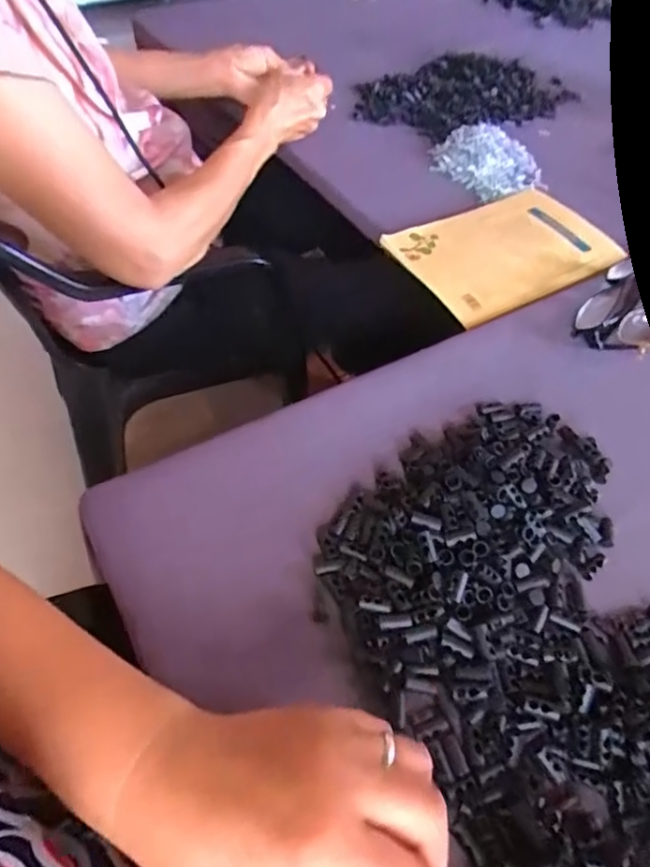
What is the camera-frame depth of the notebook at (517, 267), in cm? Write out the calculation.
Opposite edges: (380, 238), (625, 255)
True size across the line of sight: about 24.5 cm
Size in the image = sqrt((625 - 380)^2 + (255 - 238)^2) = 246 px
Focal length: about 580 px
Depth = focal length * true size / size in the image = 580 * 24.5 / 246 = 57.8 cm
